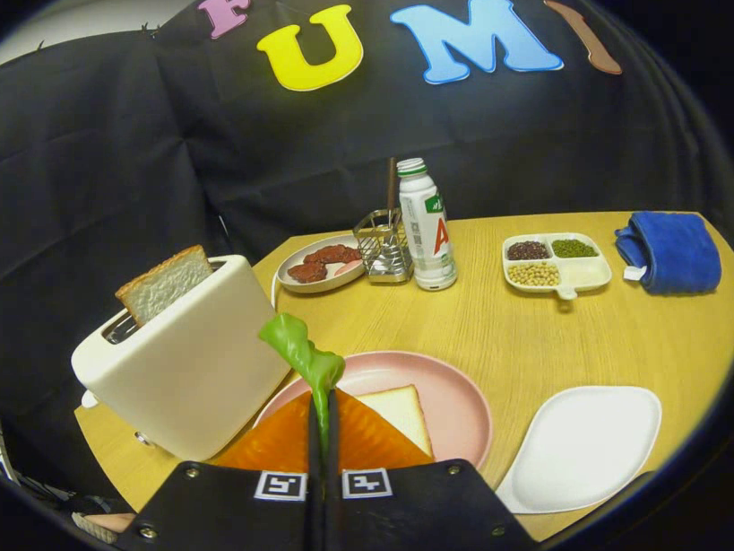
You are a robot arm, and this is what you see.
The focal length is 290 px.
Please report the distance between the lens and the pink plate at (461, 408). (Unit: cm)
21.7 centimetres.
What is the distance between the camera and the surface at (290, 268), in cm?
57.1 centimetres.
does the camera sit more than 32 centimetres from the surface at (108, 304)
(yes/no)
Yes.
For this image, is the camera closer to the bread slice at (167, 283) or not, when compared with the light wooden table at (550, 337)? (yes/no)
Yes.
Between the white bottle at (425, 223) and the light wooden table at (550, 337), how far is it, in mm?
220 millimetres.
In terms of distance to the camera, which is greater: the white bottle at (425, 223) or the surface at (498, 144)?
The surface at (498, 144).
